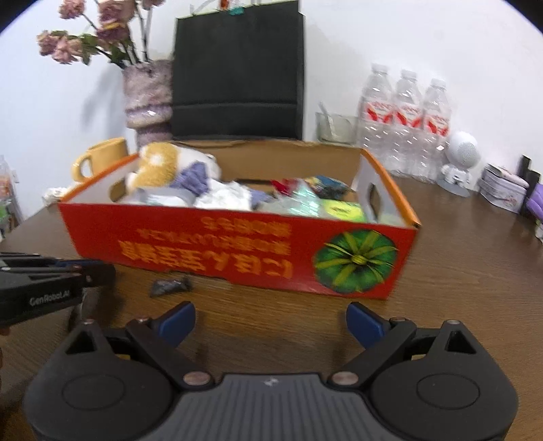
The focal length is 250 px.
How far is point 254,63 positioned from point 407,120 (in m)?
0.300

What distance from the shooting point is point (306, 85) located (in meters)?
0.450

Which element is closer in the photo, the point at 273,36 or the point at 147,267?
the point at 147,267

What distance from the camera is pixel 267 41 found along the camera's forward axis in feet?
1.066

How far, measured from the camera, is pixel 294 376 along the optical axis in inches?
2.25

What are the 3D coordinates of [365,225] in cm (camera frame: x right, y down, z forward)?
(5.9, -1.2, 15.3)

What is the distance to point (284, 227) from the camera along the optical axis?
163 millimetres

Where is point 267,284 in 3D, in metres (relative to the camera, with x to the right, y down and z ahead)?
(-0.004, 0.031, 0.198)

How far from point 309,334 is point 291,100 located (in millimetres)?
368

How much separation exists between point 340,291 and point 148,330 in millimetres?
149

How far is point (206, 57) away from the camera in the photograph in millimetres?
361

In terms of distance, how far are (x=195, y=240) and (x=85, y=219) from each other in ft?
0.404

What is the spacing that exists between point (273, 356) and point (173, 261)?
0.112 metres

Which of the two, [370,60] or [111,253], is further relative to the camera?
[370,60]

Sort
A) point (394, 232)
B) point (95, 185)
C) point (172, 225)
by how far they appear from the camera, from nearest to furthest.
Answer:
point (394, 232), point (172, 225), point (95, 185)

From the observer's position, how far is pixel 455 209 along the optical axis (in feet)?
1.163

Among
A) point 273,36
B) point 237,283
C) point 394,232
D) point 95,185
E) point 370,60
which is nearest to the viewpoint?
point 394,232

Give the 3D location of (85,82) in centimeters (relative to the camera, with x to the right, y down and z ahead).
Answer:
(-60.3, -52.4, 51.6)

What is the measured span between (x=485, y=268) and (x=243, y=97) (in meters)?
0.455

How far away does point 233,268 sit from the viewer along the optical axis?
0.634 feet

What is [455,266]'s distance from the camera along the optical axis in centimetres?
22.7

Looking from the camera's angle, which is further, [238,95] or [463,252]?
[238,95]

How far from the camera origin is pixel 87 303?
0.178 m
